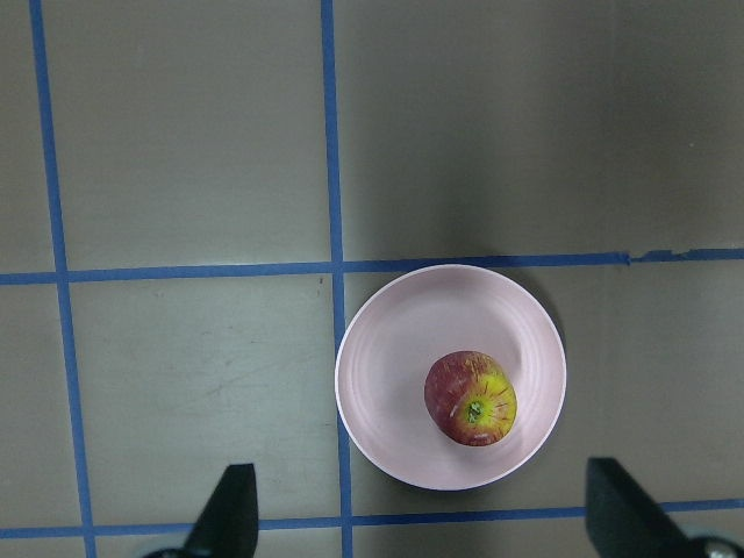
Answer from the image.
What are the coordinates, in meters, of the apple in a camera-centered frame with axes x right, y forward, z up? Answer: (0.070, 0.412, -0.086)
